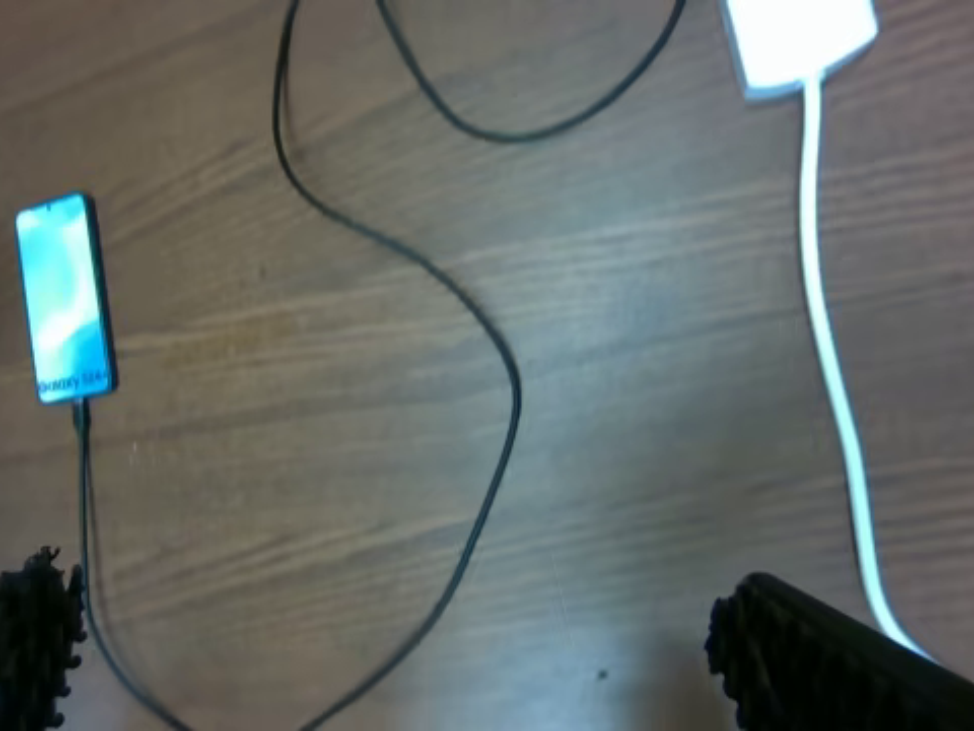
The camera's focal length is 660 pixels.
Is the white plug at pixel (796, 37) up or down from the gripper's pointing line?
up

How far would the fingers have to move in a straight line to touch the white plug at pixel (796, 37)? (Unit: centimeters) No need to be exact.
38

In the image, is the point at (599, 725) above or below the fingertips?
below

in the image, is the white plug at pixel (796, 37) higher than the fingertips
yes

